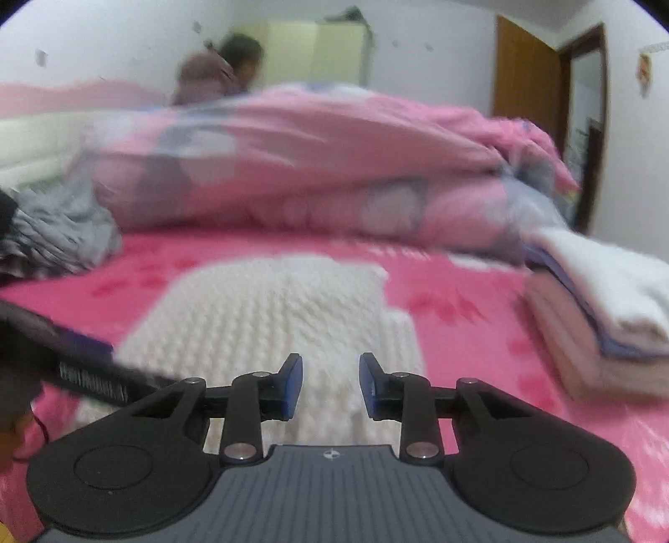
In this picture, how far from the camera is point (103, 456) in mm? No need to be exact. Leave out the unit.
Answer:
48
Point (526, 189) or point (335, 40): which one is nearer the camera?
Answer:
point (526, 189)
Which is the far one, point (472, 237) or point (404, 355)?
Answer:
point (472, 237)
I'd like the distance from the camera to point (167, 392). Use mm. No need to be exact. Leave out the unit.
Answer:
81
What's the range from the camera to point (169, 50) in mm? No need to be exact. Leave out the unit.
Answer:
1330
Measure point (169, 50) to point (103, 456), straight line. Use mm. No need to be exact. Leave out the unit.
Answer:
2289
